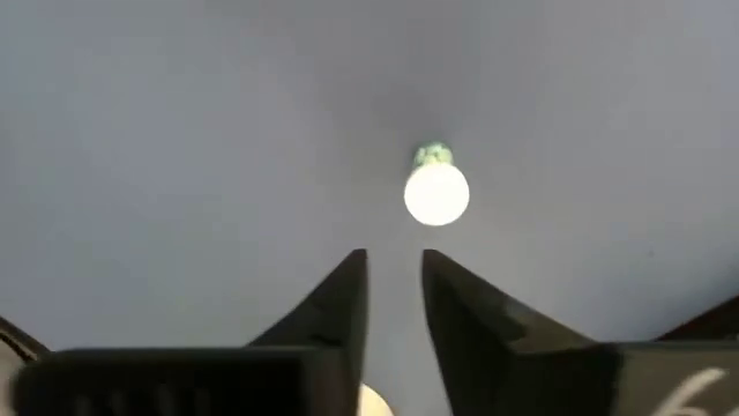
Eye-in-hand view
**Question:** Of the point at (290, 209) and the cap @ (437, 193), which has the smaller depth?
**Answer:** cap @ (437, 193)

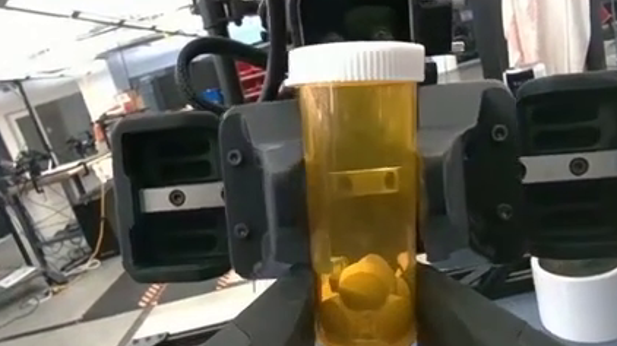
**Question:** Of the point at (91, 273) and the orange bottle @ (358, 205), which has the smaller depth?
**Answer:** orange bottle @ (358, 205)

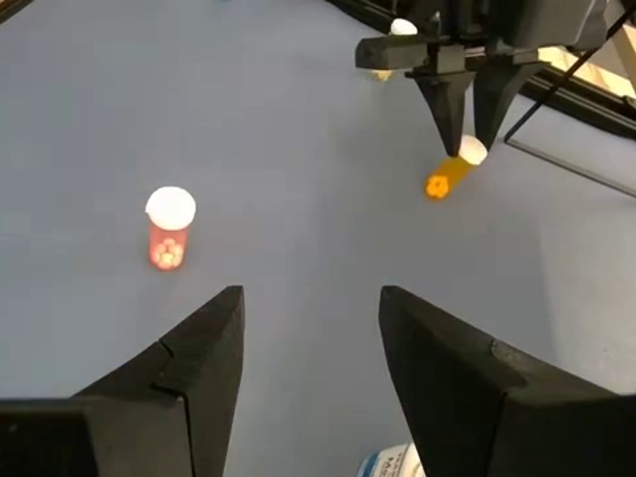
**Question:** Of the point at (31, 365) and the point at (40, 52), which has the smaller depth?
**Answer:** point at (31, 365)

